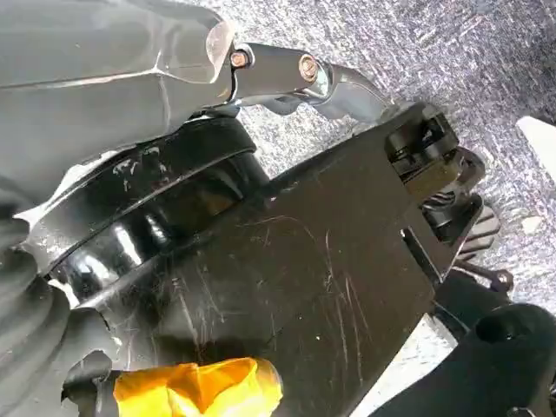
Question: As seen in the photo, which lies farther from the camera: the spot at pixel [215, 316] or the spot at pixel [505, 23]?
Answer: The spot at pixel [505, 23]

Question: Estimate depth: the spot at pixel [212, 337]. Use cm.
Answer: ~13.4 centimeters

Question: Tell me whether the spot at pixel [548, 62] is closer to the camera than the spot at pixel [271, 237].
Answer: No

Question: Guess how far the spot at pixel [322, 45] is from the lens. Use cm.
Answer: ~50.9 centimeters

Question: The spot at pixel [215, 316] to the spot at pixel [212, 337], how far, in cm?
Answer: ~0.7 centimeters

